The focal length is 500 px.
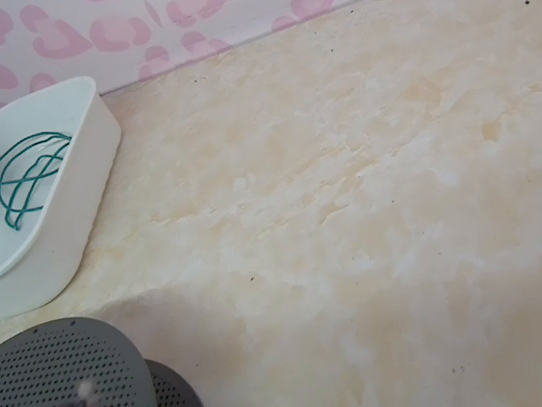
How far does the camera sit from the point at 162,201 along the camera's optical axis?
1.621 ft

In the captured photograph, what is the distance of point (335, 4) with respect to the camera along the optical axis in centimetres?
59.8

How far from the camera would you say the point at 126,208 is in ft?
1.679

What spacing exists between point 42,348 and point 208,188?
183mm

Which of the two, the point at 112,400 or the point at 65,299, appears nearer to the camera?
the point at 112,400

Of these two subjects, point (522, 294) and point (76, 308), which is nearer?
point (522, 294)

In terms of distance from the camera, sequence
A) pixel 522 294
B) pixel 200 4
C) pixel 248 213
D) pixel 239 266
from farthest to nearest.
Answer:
pixel 200 4, pixel 248 213, pixel 239 266, pixel 522 294

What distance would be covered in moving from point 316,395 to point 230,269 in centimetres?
12.2

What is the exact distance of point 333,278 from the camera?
363mm

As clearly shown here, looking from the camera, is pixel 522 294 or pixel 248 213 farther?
pixel 248 213

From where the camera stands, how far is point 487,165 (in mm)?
357

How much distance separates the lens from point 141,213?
1.634ft

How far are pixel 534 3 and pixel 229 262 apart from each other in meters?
0.354

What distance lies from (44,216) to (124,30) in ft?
0.956

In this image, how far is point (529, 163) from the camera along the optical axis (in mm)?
342

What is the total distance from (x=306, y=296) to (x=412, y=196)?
0.105 meters

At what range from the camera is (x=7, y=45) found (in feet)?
2.175

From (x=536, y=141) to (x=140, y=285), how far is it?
1.097ft

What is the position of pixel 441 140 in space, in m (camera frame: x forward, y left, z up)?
(0.389, -0.139, 0.048)

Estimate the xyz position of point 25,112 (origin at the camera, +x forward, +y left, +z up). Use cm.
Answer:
(60.7, 27.7, 10.1)

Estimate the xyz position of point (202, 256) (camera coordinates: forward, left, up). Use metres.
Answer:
(0.431, 0.054, -0.039)

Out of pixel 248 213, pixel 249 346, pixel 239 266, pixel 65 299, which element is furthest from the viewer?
pixel 65 299

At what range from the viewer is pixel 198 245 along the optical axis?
441 mm
